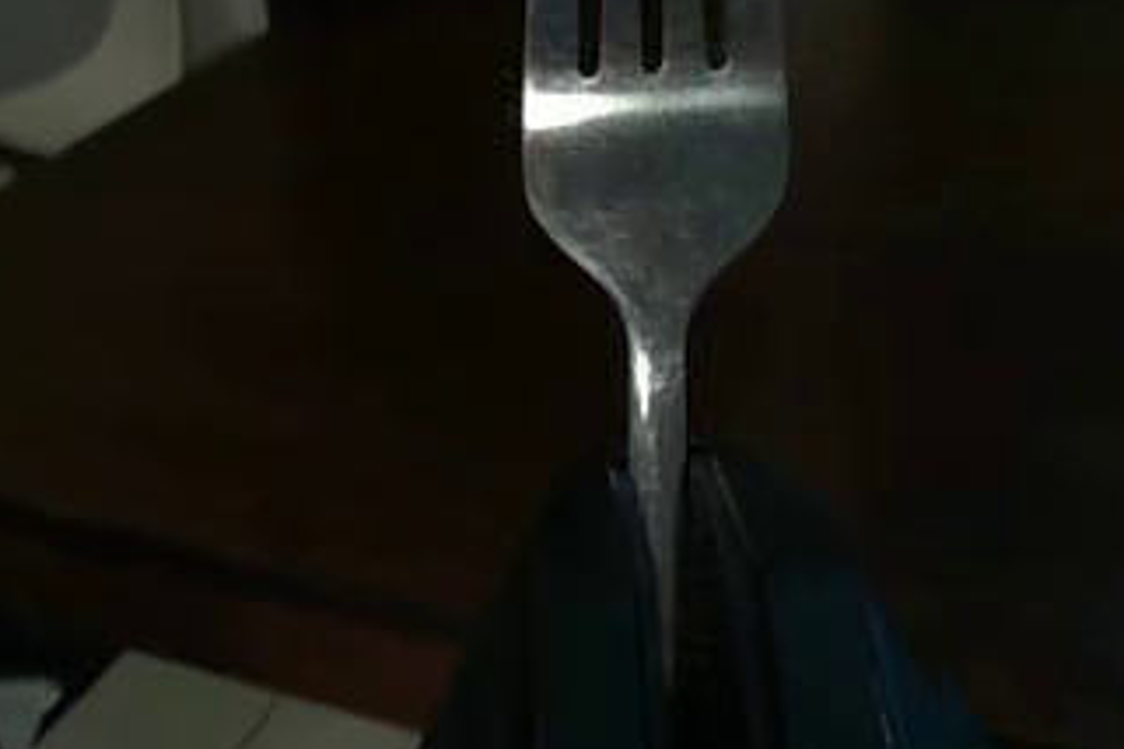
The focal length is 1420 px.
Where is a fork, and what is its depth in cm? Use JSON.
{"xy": [653, 155], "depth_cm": 11.9}
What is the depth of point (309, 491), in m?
0.370
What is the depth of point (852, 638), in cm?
8.1
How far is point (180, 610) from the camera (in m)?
0.377
